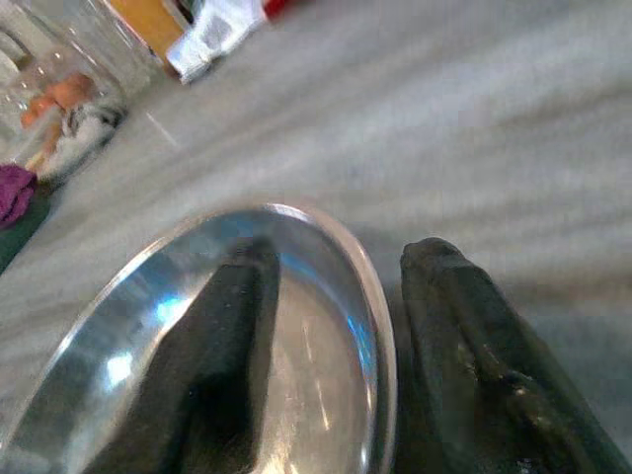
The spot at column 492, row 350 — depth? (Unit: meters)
Somewhere near 0.061 meters.
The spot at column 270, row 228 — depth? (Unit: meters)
Somewhere near 0.164 meters.
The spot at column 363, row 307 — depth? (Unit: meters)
Somewhere near 0.128 meters.
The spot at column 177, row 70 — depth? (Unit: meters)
Somewhere near 0.429 meters.
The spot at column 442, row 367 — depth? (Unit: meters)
Somewhere near 0.064 meters.
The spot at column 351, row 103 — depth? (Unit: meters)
Somewhere near 0.205 meters.
